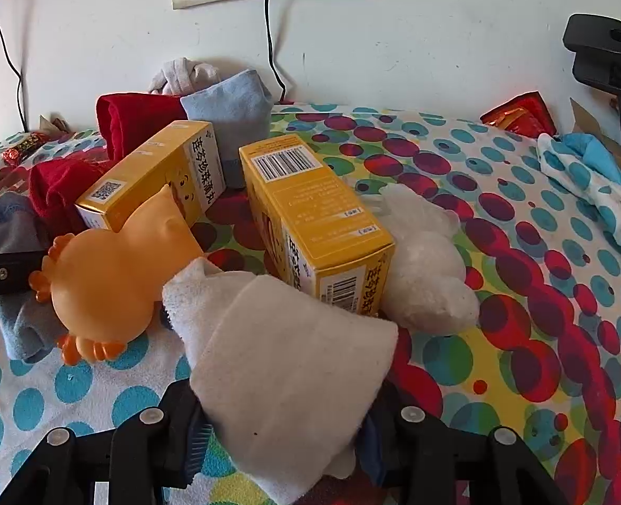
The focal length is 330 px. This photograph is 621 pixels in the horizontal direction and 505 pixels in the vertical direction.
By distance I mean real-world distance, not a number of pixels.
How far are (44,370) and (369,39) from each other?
0.346 metres

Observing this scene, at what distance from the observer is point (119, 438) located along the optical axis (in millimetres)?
58

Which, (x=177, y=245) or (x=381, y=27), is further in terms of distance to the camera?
(x=381, y=27)

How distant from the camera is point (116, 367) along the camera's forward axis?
123mm

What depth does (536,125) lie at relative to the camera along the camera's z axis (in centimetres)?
26.0

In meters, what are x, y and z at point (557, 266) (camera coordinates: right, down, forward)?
(0.155, 0.006, 0.160)

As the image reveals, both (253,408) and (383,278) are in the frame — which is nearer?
(253,408)

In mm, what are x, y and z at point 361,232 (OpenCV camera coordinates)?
(17, -7, 106)

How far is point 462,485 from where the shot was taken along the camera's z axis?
3.55 inches

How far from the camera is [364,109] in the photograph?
0.936ft

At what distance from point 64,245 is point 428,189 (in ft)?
0.691

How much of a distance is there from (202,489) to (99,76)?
0.402 metres

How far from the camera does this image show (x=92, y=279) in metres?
0.102

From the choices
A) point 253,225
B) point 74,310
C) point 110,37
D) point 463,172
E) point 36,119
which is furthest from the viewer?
point 36,119

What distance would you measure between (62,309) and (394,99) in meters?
0.314

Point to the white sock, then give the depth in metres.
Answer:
(286, 367), 0.081 metres

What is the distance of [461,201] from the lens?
0.647 feet

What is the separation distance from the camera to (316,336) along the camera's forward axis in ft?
0.280
